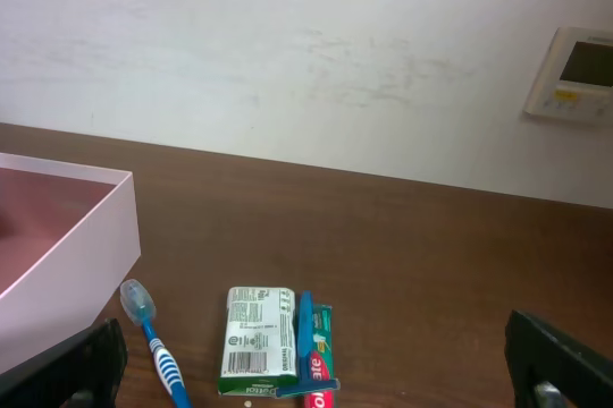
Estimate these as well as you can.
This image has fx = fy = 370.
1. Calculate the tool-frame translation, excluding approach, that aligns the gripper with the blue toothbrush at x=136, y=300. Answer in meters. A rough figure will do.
0.13 m left; 0.12 m down.
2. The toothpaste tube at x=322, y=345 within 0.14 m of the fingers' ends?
No.
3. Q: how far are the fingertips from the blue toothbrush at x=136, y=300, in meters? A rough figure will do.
About 0.24 m.
